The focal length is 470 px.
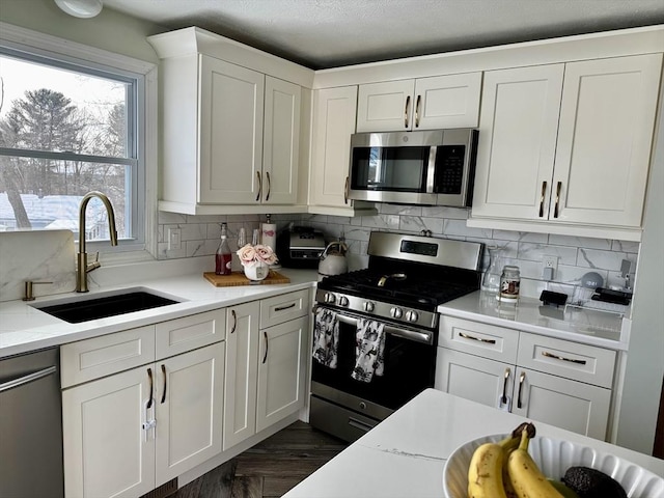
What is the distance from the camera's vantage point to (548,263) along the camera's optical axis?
2.64m

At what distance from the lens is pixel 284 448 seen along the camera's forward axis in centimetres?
274

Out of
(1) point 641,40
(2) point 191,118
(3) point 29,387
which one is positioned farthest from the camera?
(2) point 191,118

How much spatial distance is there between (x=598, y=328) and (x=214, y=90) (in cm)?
222

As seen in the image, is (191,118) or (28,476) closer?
(28,476)

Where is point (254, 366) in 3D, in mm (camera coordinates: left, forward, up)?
(422, 2566, -642)

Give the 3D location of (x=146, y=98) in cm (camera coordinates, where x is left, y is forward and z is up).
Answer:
(101, 256, 82)

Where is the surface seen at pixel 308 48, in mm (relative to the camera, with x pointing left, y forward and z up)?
(143, 2881, 1229)

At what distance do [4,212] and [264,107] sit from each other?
143 cm

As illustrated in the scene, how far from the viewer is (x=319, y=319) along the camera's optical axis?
274 cm

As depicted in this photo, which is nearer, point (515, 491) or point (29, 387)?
point (515, 491)

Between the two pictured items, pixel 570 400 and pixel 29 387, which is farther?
pixel 570 400

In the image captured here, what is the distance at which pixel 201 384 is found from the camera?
2.27m

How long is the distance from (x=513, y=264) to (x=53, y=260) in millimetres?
2438

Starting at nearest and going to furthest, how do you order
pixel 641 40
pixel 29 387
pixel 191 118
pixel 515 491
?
pixel 515 491 → pixel 29 387 → pixel 641 40 → pixel 191 118

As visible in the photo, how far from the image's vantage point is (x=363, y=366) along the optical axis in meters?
2.55

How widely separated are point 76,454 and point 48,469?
0.11 metres

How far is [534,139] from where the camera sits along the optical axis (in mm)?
2381

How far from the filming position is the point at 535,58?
91.7 inches

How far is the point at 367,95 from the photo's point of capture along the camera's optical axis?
9.51ft

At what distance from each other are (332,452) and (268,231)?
57.0 inches

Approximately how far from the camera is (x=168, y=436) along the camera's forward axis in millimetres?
2150

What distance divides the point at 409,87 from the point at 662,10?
3.97 feet
